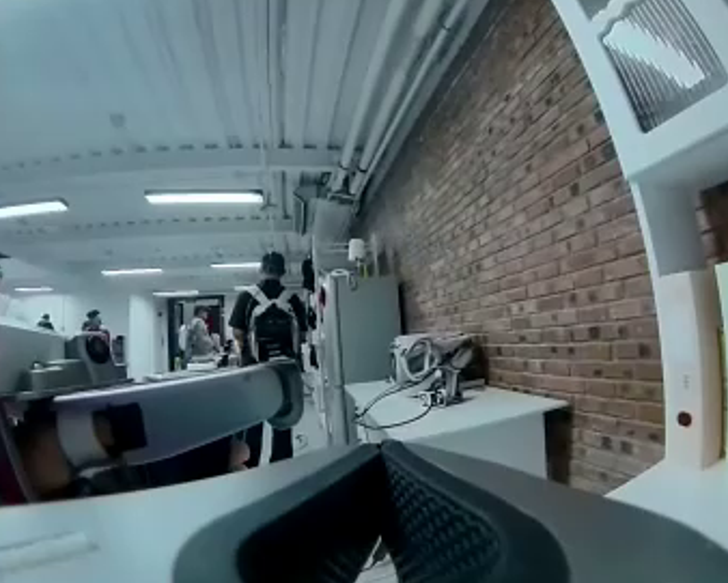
**Question:** Report the depth value at point (375, 138). Give it in m.
**Answer:** 2.27 meters

**Question:** At what distance from the camera does point (274, 3) appear, in m?
**Answer:** 1.46 meters

**Question:** what is distance of point (541, 229) to the camera
Give it in m.
**Answer:** 1.07 meters

**Question:** Depth-wise, which is further back, point (406, 366) or point (362, 35)?
**Answer:** Point (362, 35)

**Question:** What depth does the camera see point (123, 155) at, in m?
**Answer:** 2.64 meters

**Question:** Point (274, 3) from point (123, 155), distance, in m?
**Answer:** 2.17 meters

**Question:** How far is point (175, 291) from where the picture was taken, in m?
**Answer:** 4.47 meters

